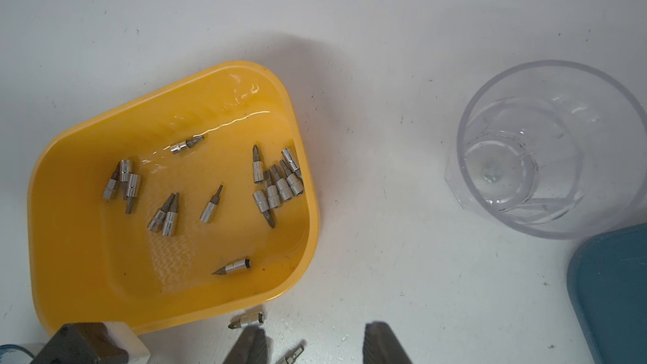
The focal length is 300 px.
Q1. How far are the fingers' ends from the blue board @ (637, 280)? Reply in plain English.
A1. The distance separating the blue board from the fingertips is 25.3 cm.

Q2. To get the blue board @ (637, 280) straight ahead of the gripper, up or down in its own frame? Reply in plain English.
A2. To aim directly at the blue board @ (637, 280), the end effector must shift, in its own frame, down.

